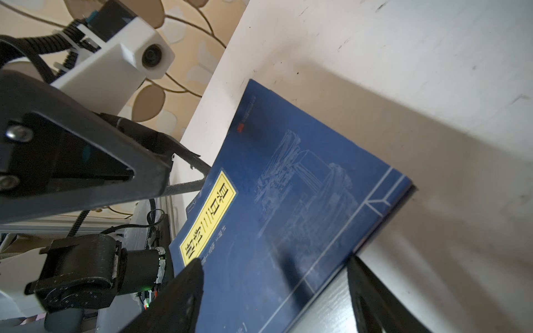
* **sideways alignment to the yellow title label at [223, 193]:** left 4.3 cm
* **end effector advance needed to reach the yellow title label:** 7.2 cm
